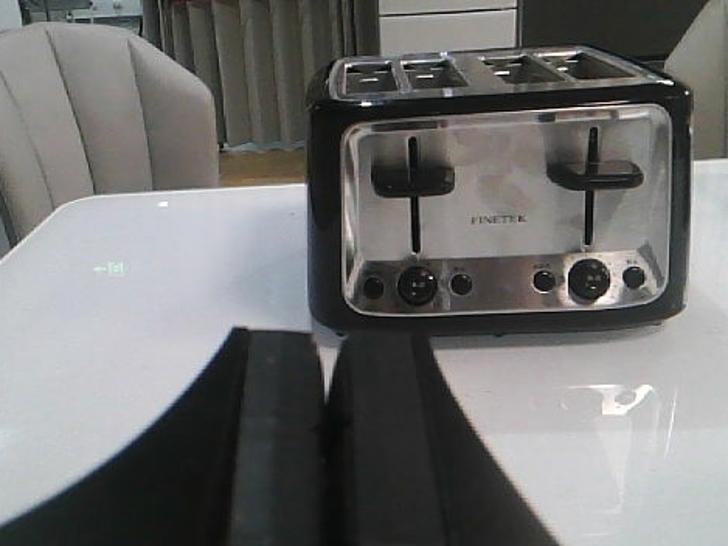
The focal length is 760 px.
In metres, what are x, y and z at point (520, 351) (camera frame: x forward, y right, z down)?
(0.534, 0.107, 0.053)

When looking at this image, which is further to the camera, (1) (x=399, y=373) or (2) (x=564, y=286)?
(2) (x=564, y=286)

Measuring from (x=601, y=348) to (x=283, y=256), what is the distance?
304mm

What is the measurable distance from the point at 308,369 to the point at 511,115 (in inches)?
16.15

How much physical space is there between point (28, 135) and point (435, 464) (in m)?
1.436

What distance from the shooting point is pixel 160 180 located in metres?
1.652

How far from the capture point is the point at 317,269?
52.9 cm

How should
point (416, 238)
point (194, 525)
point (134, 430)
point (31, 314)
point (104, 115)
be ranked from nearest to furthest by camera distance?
point (194, 525), point (134, 430), point (416, 238), point (31, 314), point (104, 115)

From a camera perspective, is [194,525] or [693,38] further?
[693,38]

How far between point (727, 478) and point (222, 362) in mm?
374

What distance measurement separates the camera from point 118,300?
640 mm

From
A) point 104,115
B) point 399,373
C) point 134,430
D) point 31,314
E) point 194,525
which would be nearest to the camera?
point 194,525

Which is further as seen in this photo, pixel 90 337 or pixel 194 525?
pixel 90 337

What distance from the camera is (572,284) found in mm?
521

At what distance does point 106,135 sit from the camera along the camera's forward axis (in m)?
1.550

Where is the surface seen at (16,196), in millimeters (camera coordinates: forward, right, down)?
(1278, -595, -131)

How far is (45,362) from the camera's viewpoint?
1.791 feet

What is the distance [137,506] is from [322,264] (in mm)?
452

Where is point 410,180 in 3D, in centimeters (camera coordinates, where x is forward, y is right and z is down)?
(48.9, 3.0, -6.0)

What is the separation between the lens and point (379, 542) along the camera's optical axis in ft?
0.245

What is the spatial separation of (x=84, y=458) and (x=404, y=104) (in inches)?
11.41

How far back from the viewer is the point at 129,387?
0.508 m

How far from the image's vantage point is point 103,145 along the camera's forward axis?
154.7 centimetres
